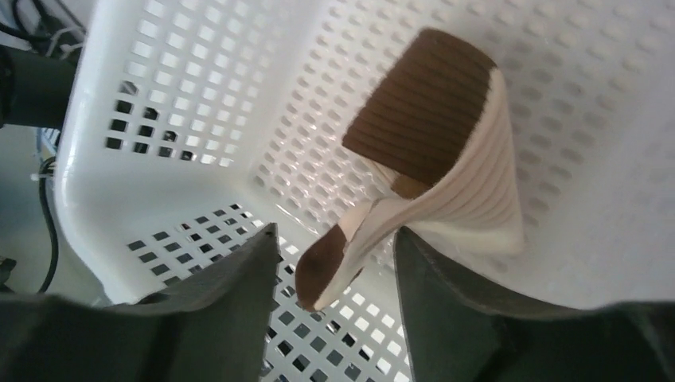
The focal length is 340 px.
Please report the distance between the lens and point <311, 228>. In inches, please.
It's about 9.2in away.
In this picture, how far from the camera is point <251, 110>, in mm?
Roughly 233mm from the viewpoint.
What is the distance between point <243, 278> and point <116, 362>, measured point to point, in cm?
That's roughly 4.7cm.
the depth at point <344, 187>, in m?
Around 0.222m.
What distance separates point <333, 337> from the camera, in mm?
That's 174mm.
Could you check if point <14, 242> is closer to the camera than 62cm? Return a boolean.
true
